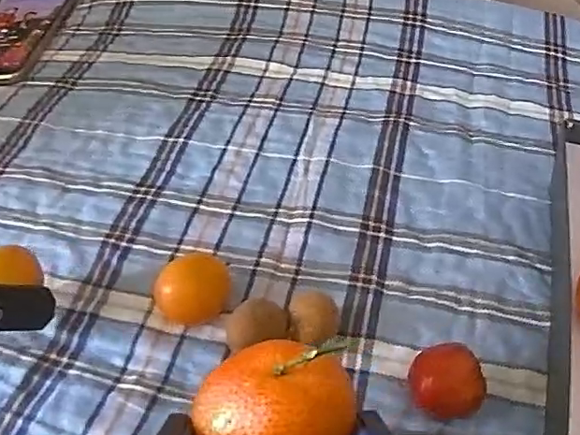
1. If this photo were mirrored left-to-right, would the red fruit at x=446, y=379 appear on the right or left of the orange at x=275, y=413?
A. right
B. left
B
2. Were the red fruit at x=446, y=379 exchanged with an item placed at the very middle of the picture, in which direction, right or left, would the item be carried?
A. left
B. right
B
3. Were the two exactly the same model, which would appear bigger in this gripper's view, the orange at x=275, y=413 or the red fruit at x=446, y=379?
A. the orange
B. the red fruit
A
